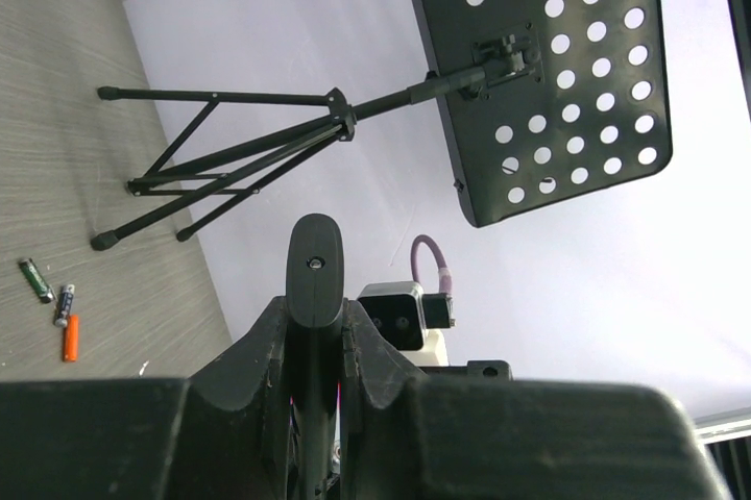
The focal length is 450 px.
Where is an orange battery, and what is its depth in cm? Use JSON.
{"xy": [70, 349], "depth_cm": 40.5}
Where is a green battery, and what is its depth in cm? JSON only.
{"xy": [42, 289], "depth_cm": 39.3}
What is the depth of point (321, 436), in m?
0.134
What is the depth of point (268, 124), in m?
0.781
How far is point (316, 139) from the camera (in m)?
0.532
